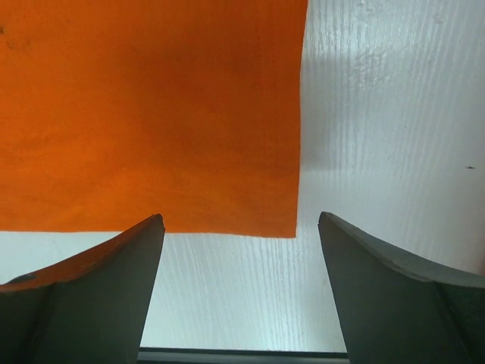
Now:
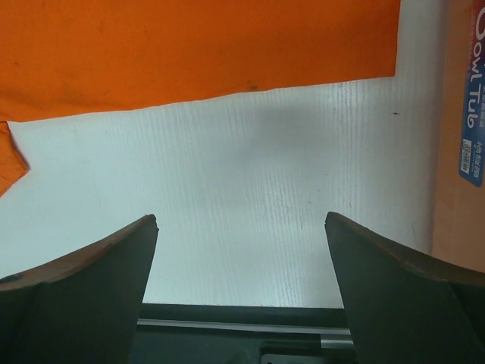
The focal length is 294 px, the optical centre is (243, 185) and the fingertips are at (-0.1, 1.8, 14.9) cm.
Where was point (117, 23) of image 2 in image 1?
out of view
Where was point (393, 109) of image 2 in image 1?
[467, 162]
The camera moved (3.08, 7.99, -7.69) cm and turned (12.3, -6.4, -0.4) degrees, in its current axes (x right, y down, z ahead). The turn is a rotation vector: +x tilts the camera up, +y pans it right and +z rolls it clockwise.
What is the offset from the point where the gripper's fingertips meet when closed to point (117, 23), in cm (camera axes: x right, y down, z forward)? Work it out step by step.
Match in image 1: out of view, so can't triangulate
Depth by eye ≈ 25.2 cm
Right of the camera ≈ -11.0 cm
Down from the camera ≈ -14.1 cm
Offset = (right, down, depth) - fingertips = (-11.0, -14.1, 25.2) - (-0.1, 1.8, 14.9) = (-10.9, -15.9, 10.3) cm
Would the fingertips close on that exact spot? no
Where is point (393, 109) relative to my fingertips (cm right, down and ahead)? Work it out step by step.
Match in image 1: (467, 162)
Lens distortion: small
Without the rotation = (467, 162) rotated by (-12.3, 6.4, 0.4) degrees = (526, 228)
Parallax in x = 526 - 393 = 133 px
Pixels from centre = 526 - 243 = 283 px
Depth = (focal length · move right - pixels from centre · move ahead) / parallax = (294 · 3.08 - 283 · (-7.69)) / 133 = (905.52 - (-2176.27)) / 133 = 3081.79 / 133 = 23.2 cm
Right of the camera ≈ 12.0 cm
Down from the camera ≈ -6.0 cm
Offset = (right, down, depth) - fingertips = (12.0, -6.0, 23.2) - (-0.1, 1.8, 14.9) = (12.1, -7.8, 8.3) cm
Would the fingertips close on that exact spot? no
